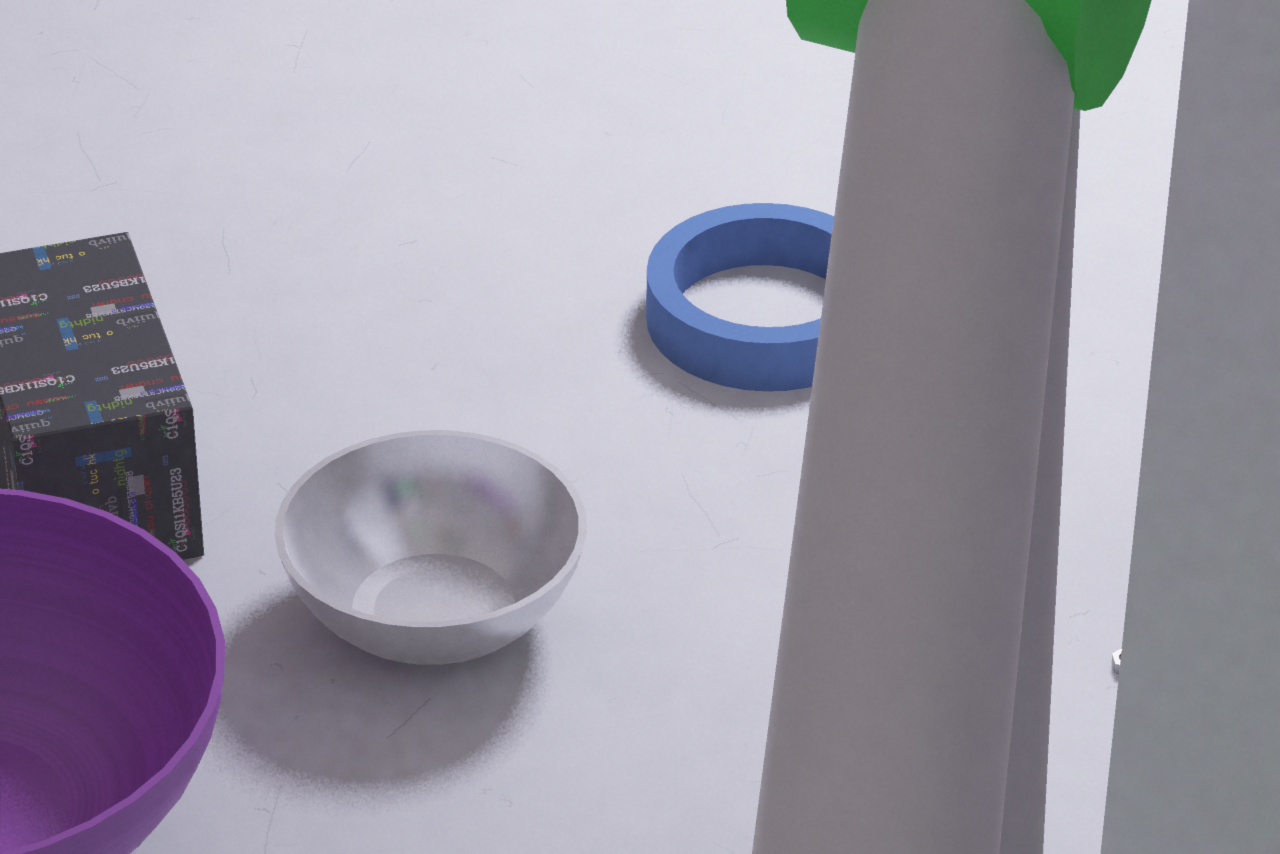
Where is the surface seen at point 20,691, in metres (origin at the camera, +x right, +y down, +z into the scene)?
(-0.223, 0.095, 1.471)

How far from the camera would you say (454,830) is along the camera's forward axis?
143.1 cm

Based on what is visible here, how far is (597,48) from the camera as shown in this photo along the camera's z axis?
1833 mm

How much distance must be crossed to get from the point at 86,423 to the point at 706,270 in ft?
1.01

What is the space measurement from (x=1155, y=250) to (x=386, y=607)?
39.1cm

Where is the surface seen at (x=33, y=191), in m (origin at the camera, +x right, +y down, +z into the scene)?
(-0.258, -0.100, 1.741)

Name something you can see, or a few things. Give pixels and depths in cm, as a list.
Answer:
- box (95, 390): 151.2 cm

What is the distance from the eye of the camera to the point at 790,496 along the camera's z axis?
158.0cm

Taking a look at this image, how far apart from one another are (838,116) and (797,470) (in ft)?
0.82

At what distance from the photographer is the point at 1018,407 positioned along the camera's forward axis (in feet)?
2.67

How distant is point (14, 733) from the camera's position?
1.46 meters

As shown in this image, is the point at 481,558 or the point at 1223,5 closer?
the point at 1223,5

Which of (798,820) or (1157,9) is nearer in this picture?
(798,820)

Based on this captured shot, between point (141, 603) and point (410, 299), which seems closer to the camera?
point (141, 603)

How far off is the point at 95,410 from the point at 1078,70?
709 mm

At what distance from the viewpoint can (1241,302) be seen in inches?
45.17

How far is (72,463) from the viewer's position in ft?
4.93

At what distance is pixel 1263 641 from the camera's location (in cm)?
120.2
